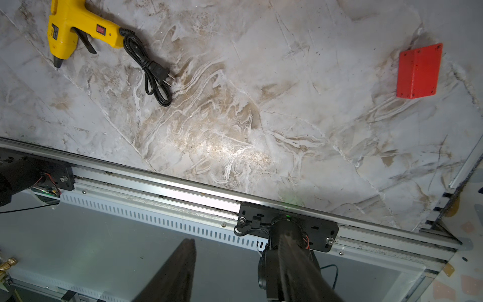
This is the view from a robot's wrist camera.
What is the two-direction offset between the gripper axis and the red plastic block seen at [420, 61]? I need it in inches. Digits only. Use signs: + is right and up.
[9.0, 3.4]
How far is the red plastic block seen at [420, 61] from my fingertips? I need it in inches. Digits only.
11.9
